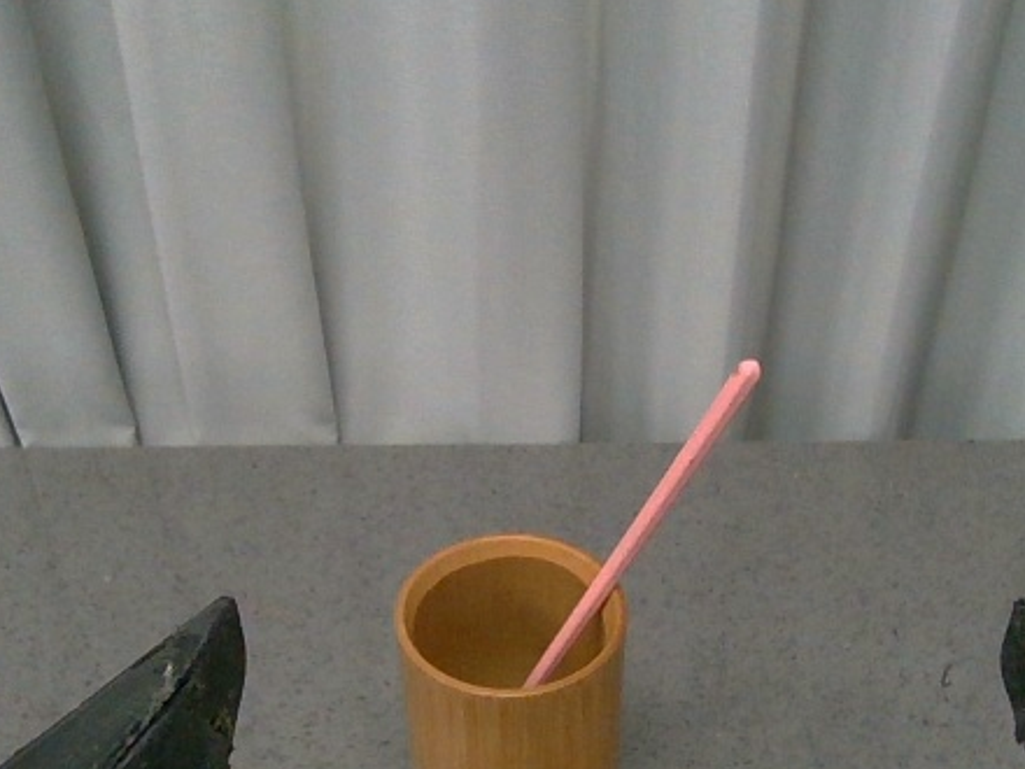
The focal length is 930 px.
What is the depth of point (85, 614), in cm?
50.3
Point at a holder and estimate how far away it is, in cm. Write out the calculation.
Location: (509, 756)
Endpoints: (411, 729), (618, 729)
Apparent size = 618 − 411 = 207 px
Real size ≈ 7.2 cm
Depth = focal length × real size ÷ apparent size = 930 × 7.2 ÷ 207 = 32.3 cm
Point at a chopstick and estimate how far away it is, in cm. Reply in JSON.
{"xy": [648, 520], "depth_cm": 31.2}
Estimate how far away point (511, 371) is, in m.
0.624
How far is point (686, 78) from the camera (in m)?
0.555
